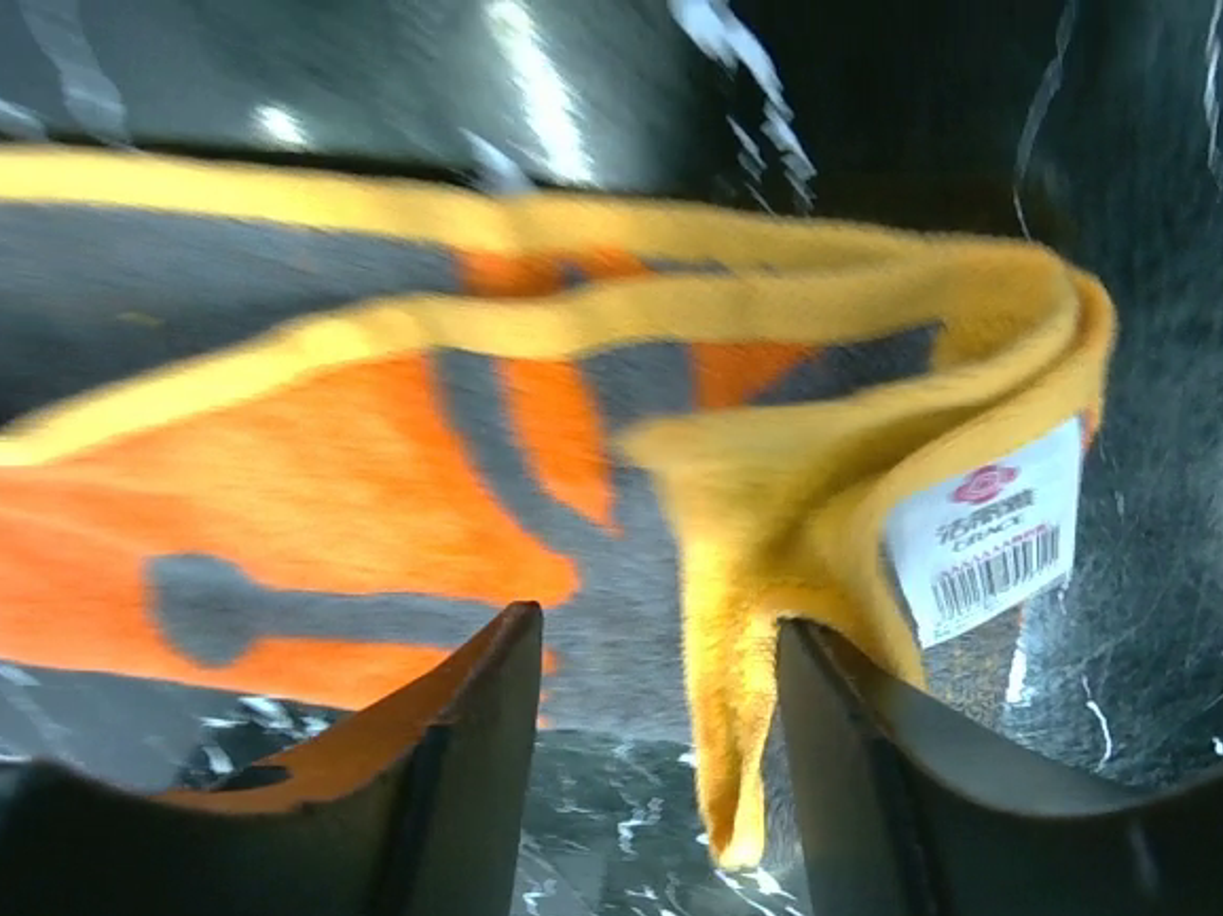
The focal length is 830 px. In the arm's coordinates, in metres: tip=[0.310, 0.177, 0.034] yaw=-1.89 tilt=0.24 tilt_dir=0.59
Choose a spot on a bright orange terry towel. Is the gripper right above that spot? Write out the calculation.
Bright orange terry towel: pixel (293, 508)
Where the gripper would land: (676, 550)
Offset right in the picture ≈ -0.082 m
Offset up in the picture ≈ -0.001 m
Picture right, in the arm's axes = (cos(yaw), sin(yaw)) = (cos(-1.89), sin(-1.89)) = (-0.314, -0.949)
Picture up, in the arm's axes = (-sin(yaw), cos(yaw)) = (0.949, -0.314)
Move = offset right × picture right + offset up × picture up = -0.082 × (-0.314, -0.949) + (-0.001) × (0.949, -0.314) = (0.025, 0.078) m
New position = tip + move = (0.310, 0.177) + (0.025, 0.078) = (0.335, 0.255) m
Length of the move = √(0.025² + 0.078²) = 0.082 m
Lined up (within 0.02 m)? 0.082 ≥ 0.02, so no
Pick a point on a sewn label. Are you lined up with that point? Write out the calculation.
Sewn label: pixel (980, 540)
Where the gripper would land: (676, 550)
Offset right in the picture ≈ 0.050 m
Offset up in the picture ≈ 0.026 m
Picture right, in the arm's axes = (cos(yaw), sin(yaw)) = (cos(-1.89), sin(-1.89)) = (-0.314, -0.949)
Picture up, in the arm's axes = (-sin(yaw), cos(yaw)) = (0.949, -0.314)
Move = offset right × picture right + offset up × picture up = 0.050 × (-0.314, -0.949) + 0.026 × (0.949, -0.314) = (0.009, -0.056) m
New position = tip + move = (0.310, 0.177) + (0.009, -0.056) = (0.319, 0.121) m
Length of the move = √(0.009² + (-0.056)²) = 0.057 m
Lined up (within 0.02 m)? 0.057 ≥ 0.02, so no
